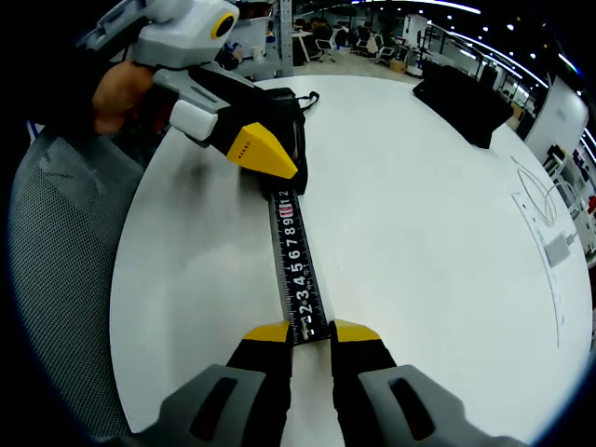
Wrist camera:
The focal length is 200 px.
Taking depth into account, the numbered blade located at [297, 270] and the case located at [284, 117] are 11.0 cm apart.
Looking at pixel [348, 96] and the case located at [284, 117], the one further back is pixel [348, 96].
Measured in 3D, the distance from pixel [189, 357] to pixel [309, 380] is 9.1 cm.
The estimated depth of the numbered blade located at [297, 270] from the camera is 12.9 cm.
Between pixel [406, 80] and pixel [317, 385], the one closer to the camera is pixel [317, 385].
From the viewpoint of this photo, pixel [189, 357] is 10.7 cm away.
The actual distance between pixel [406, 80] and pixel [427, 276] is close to 424.4 cm.
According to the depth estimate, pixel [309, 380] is 10.3 cm from the camera.
